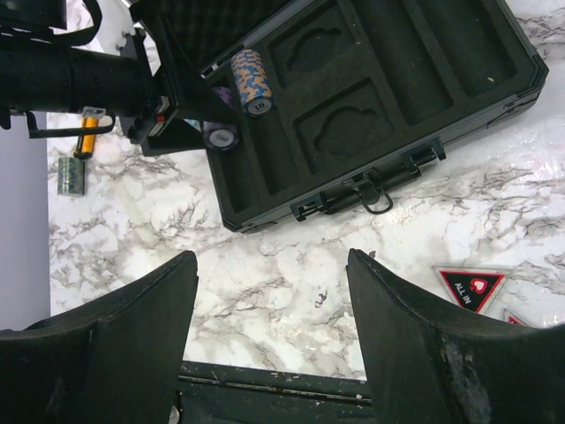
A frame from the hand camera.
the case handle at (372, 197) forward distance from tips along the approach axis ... 15.7cm.
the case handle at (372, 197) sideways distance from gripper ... Right by 9.5cm.
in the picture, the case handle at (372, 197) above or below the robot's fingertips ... Above.
